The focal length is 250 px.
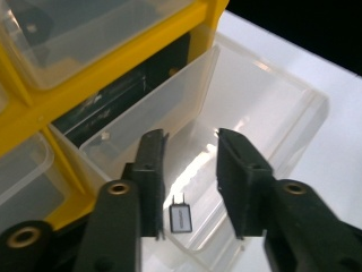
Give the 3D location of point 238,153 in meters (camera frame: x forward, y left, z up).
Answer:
(0.079, -0.018, -0.006)

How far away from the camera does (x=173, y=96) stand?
0.526 ft

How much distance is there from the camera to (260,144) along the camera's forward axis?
0.723ft

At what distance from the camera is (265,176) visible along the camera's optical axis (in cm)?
7.1

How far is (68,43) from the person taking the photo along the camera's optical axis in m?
0.10

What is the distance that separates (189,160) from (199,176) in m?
0.02

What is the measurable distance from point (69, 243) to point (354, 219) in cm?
23.5

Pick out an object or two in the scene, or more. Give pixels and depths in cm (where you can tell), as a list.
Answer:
- clear drawer (269, 113)
- unlabelled component (181, 218): 16.7 cm

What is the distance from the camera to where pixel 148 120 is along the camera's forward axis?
0.15 meters

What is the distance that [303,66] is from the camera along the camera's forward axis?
322mm

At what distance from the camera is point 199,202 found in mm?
206

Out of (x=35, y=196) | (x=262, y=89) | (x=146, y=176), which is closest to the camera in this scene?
(x=146, y=176)

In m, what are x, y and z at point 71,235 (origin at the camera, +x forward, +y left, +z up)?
(0.062, 0.029, -0.026)

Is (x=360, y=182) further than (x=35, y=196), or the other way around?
(x=360, y=182)

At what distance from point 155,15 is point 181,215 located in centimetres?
12.5

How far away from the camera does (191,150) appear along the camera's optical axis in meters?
0.23

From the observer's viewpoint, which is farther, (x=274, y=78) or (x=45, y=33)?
(x=274, y=78)

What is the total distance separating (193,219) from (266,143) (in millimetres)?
91
